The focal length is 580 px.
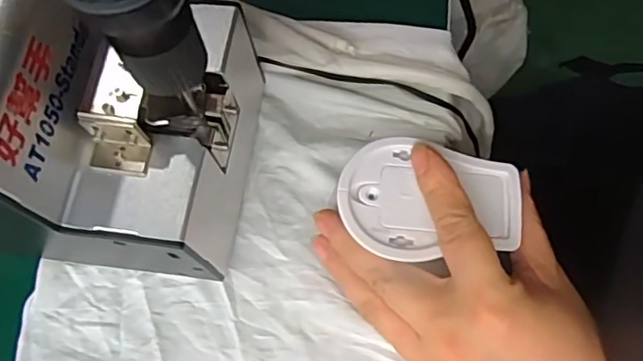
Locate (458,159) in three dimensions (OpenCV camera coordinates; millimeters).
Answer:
(69, -10, 287)

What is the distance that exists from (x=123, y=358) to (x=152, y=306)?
0.031m

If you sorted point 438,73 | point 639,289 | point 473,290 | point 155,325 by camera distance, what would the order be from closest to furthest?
point 473,290, point 155,325, point 438,73, point 639,289

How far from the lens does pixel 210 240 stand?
0.330m

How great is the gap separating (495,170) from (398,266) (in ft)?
0.229

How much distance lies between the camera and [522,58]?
1032 millimetres

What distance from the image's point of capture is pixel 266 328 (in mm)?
313

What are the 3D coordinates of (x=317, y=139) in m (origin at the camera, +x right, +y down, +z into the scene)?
(-0.002, -0.024, 0.342)

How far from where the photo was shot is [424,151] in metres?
0.280

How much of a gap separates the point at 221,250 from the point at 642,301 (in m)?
0.494

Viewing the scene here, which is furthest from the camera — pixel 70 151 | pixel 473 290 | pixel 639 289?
pixel 639 289

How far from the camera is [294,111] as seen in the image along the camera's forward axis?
0.356 metres

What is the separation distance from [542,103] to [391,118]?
1.116ft

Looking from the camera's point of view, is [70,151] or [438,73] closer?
[70,151]

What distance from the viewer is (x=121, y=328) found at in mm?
319

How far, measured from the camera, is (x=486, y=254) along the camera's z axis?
0.250 meters

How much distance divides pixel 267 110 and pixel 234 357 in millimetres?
145

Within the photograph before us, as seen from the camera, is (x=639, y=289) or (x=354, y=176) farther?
(x=639, y=289)

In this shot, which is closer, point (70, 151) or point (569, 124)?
point (70, 151)

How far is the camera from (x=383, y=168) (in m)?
0.287

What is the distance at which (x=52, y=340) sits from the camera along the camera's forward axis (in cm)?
32.0

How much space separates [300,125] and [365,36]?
0.073m

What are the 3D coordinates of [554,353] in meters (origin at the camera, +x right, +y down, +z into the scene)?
(0.098, 0.073, 0.238)
